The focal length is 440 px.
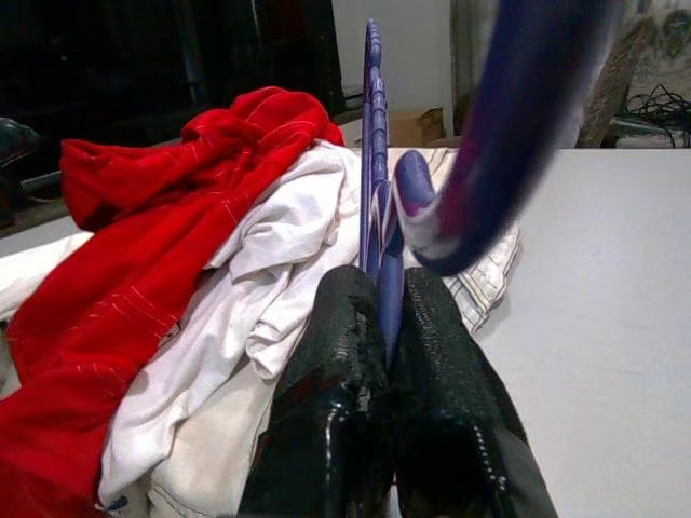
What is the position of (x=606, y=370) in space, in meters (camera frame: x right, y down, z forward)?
(0.160, 0.071, 0.266)

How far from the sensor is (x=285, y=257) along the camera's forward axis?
0.290 meters

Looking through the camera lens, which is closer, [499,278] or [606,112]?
[499,278]

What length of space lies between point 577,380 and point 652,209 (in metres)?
0.297

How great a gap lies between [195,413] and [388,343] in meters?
0.231

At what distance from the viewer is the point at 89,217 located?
1.037ft

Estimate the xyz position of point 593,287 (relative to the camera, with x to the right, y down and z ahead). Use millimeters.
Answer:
(198, 27, 346)

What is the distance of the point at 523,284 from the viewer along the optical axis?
365 millimetres

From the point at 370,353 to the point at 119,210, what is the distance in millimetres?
311

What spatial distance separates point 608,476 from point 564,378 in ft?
0.220

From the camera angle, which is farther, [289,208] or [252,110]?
[252,110]

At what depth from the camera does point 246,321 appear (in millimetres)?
282

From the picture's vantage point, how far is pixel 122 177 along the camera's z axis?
0.315 m

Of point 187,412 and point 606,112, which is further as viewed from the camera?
point 606,112

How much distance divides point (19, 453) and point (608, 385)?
0.341 metres

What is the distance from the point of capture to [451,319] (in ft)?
0.234

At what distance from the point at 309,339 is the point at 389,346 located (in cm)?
1.3

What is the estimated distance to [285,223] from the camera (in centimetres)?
29.9

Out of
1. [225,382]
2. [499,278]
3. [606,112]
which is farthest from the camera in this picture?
[606,112]

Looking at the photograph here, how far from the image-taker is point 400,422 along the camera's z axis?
63mm

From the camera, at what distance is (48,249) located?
0.567 m

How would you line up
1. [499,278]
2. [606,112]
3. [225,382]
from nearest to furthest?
[225,382], [499,278], [606,112]

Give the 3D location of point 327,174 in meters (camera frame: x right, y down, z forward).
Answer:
(-0.012, -0.061, 0.339)
